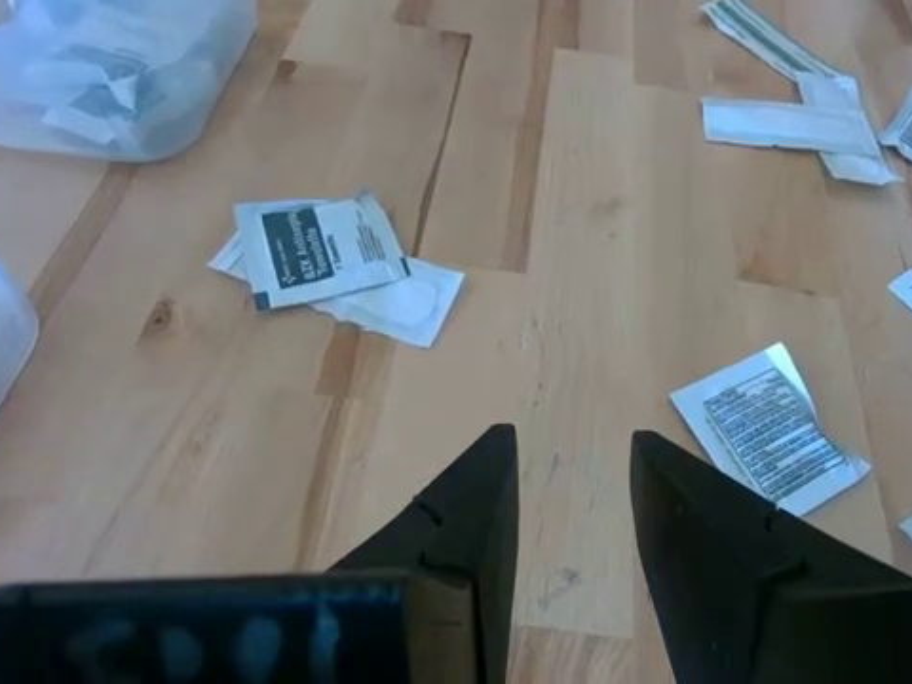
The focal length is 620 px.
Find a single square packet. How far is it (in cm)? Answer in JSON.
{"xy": [768, 422], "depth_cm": 21.8}
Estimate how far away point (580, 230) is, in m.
0.26
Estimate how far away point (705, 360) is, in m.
0.23
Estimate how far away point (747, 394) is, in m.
0.22
